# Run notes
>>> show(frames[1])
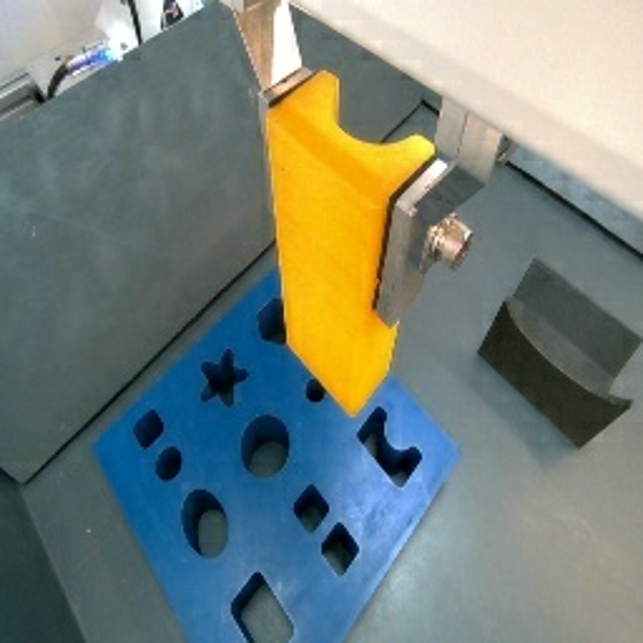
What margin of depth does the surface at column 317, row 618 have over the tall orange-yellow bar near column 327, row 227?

By about 151 millimeters.

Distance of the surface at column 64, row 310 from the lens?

About 378 millimeters.

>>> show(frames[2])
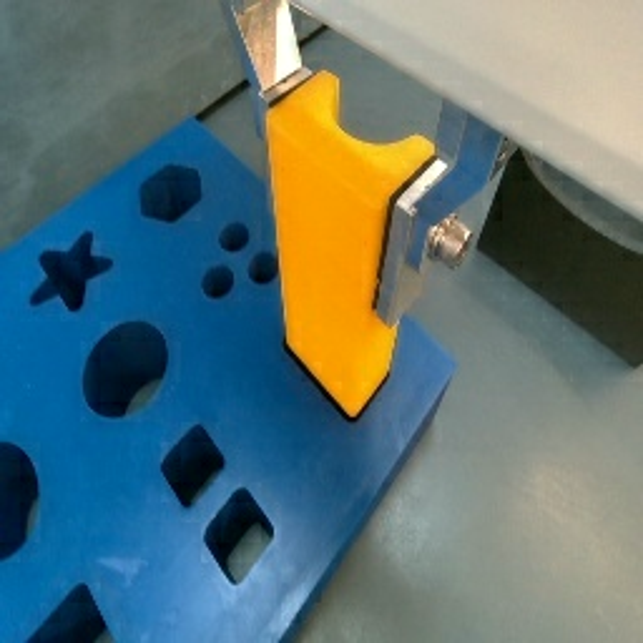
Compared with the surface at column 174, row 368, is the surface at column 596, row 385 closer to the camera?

No.

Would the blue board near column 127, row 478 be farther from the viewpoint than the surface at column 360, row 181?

Yes.

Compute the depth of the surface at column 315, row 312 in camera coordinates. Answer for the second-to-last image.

Around 168 millimeters.

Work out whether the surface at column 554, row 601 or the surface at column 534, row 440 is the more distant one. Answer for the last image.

The surface at column 534, row 440 is more distant.

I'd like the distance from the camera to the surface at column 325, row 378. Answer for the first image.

It's roughly 190 millimeters from the lens.

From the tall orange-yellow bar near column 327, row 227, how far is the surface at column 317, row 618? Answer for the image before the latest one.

240 millimeters

